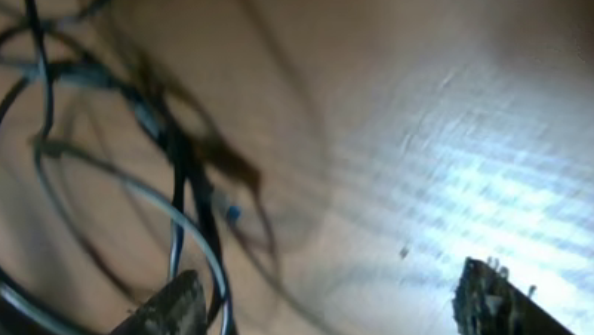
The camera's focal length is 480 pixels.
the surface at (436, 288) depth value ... 17.7 cm
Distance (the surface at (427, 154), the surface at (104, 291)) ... 26.4 cm
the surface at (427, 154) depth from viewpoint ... 16.2 cm
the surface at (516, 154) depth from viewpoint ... 14.4 cm
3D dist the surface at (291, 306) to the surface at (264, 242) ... 3.2 cm
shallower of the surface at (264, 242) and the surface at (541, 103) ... the surface at (541, 103)
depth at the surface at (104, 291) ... 33.8 cm
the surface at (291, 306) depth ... 22.7 cm
